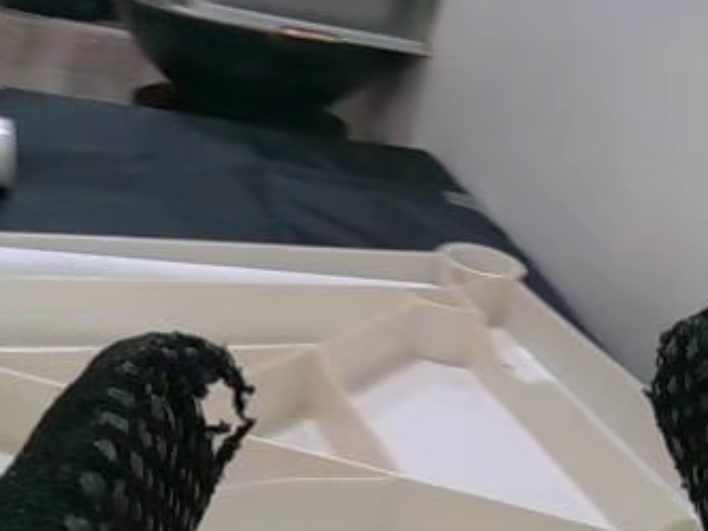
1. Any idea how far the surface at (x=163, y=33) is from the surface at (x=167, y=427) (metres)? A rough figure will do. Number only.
0.97
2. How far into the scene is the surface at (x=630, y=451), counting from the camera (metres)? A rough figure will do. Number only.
0.39
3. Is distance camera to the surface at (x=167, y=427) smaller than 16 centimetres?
yes
